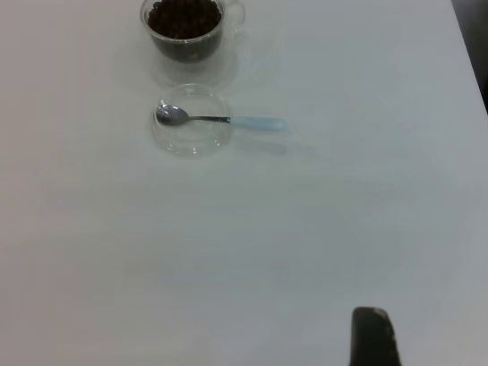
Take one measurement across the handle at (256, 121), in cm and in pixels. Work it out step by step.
True span ≈ 6.0 cm
Edge pixels: (230, 119), (286, 125)
Span in the image = √((286 − 230)² + (125 − 119)²) = 56 px
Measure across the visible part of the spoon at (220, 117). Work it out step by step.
True span ≈ 13.6 cm
Edge pixels: (155, 114), (285, 121)
Span in the image = √((285 − 155)² + (121 − 114)²) = 130 px
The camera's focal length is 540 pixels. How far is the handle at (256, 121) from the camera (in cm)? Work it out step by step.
Depth = focal length × true span ÷ span in the image = 540 × 6.0 ÷ 56 = 57.9 cm
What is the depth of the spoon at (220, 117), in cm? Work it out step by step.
Depth = focal length × true span ÷ span in the image = 540 × 13.6 ÷ 130 = 56.5 cm
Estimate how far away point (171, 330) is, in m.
0.461
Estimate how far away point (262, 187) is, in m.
0.535
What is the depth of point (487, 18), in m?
0.978
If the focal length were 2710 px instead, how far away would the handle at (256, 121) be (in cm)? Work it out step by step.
Depth = focal length × true span ÷ span in the image = 2710 × 6.0 ÷ 56 = 290.4 cm
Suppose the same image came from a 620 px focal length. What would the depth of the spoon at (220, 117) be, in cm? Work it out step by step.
Depth = focal length × true span ÷ span in the image = 620 × 13.6 ÷ 130 = 64.9 cm
